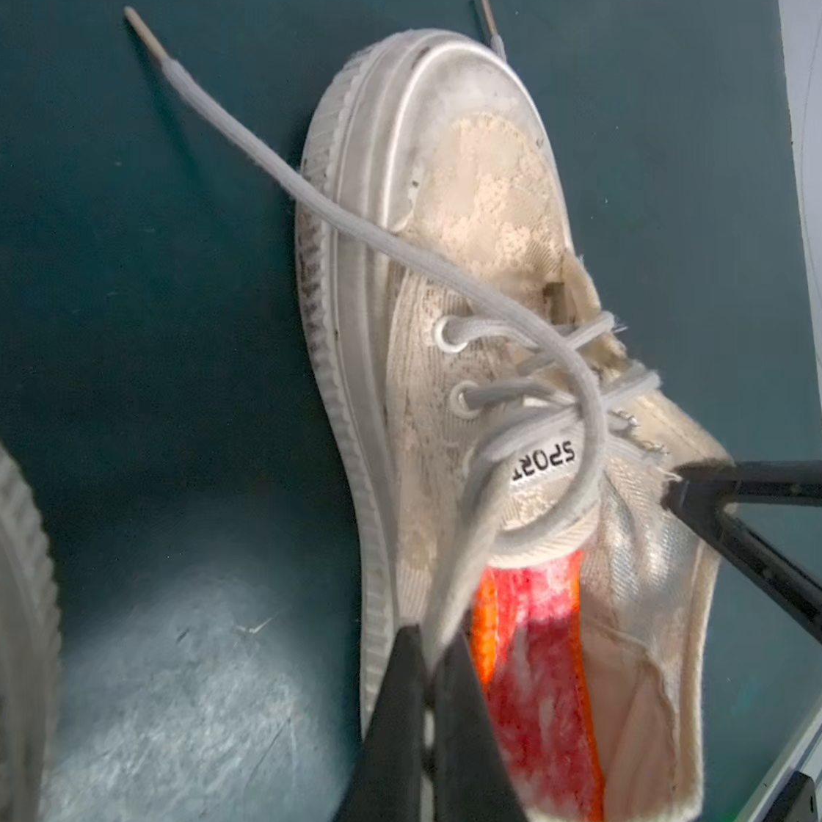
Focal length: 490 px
### For a loop over y counting up from 0 in top-left-origin pixel coordinates, which is reached first, the shoe at pixel (482, 183) or the insole at pixel (543, 688)?
the shoe

### Suppose the image is a map with north at the bottom. Is the insole at pixel (543, 688) north of the shoe at pixel (482, 183)?
yes

